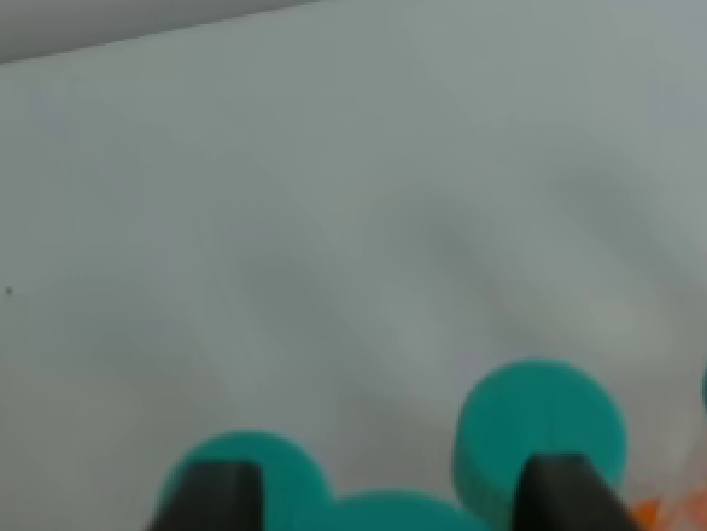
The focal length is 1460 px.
The image puts the spot at column 469, row 6 at a depth of 40.0 cm.
The spot at column 399, row 211 is at a depth of 35.3 cm.
From the viewpoint of this photo, the spot at column 290, row 459 is 17.4 cm away.
Going straight from the spot at column 478, row 162 to the spot at column 290, row 459 covers 20.0 cm.
The range from the camera to the spot at column 676, row 112 is 37.9 cm.
Measured from the camera, the spot at column 112, row 76 is 37.6 cm away.
Along the camera's viewing axis, the spot at column 59, row 244 is 33.9 cm out.
